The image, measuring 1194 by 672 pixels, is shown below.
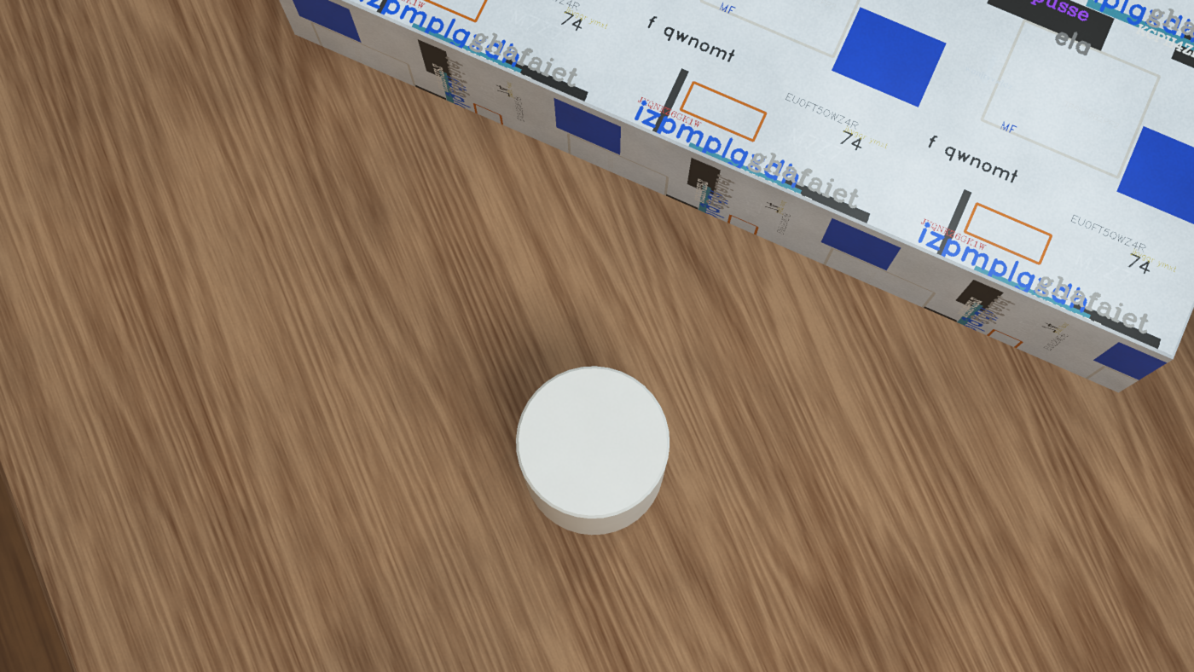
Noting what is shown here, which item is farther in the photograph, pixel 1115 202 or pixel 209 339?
pixel 209 339

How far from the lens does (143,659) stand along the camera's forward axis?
0.552 m

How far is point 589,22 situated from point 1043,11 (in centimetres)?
13.7

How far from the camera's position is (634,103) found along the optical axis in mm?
528

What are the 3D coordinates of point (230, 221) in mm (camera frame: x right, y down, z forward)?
(-120, -38, 581)

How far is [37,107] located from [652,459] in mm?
244

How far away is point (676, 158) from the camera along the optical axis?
1.767ft

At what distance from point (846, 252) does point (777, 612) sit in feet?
0.377

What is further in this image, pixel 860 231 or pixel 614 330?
pixel 614 330

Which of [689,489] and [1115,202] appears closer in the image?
[1115,202]

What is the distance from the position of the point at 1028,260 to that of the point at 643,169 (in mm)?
125

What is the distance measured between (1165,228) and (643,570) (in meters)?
0.189

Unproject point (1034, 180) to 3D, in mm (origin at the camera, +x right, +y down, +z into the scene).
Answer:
(129, -46, 523)

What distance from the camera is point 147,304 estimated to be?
575 millimetres

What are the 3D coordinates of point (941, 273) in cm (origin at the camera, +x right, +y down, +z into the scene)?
(10.3, -1.9, 53.2)

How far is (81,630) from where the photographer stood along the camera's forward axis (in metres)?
0.554

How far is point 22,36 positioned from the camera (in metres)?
0.594

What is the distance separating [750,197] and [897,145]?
1.88 inches

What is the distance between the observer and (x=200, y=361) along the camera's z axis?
0.571 m

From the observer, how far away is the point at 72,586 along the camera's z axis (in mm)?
557

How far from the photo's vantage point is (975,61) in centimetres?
53.1
